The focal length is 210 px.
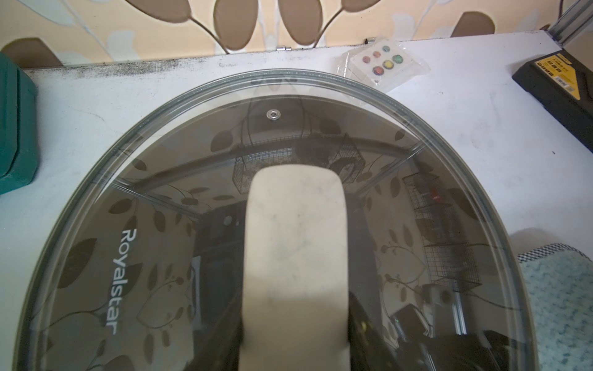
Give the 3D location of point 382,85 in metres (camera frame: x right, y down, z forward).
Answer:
(0.124, -0.132, 0.295)

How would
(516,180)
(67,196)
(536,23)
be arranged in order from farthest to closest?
(536,23) → (516,180) → (67,196)

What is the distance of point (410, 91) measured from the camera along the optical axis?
1.077ft

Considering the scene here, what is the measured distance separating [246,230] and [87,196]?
0.124m

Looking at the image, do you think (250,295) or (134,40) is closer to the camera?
(250,295)

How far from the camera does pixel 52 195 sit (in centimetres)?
24.6

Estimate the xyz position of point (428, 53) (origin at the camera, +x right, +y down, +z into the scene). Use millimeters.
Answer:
(237, -218, 367)

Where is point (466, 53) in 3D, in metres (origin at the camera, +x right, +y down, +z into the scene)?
(0.308, -0.222, 0.371)

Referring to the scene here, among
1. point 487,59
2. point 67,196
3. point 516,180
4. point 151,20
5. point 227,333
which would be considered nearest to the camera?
point 227,333

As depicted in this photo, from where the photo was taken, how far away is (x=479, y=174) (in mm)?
276

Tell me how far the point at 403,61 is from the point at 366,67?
0.202 feet

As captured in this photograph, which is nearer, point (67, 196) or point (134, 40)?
point (67, 196)

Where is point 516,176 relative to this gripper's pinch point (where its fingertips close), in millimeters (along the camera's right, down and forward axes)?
(297, -60, 181)

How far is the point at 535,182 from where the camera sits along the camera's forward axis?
0.895 ft

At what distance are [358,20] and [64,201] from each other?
1.616 ft

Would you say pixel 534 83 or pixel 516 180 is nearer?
pixel 516 180

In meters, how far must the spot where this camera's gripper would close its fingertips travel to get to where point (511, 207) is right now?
0.318

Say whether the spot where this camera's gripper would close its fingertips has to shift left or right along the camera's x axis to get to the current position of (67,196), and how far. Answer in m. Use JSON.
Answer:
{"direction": "left", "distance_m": 0.273}

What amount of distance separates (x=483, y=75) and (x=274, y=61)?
35.7 centimetres

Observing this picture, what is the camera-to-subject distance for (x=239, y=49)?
372 millimetres

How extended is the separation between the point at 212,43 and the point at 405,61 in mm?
317

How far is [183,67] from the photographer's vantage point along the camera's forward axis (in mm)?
336

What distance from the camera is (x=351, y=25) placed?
36.5 centimetres

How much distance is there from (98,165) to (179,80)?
24.1 cm

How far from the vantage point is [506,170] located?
279mm

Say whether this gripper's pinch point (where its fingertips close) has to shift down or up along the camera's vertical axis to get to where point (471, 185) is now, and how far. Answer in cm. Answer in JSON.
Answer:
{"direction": "up", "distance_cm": 5.0}

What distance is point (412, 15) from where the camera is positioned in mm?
364
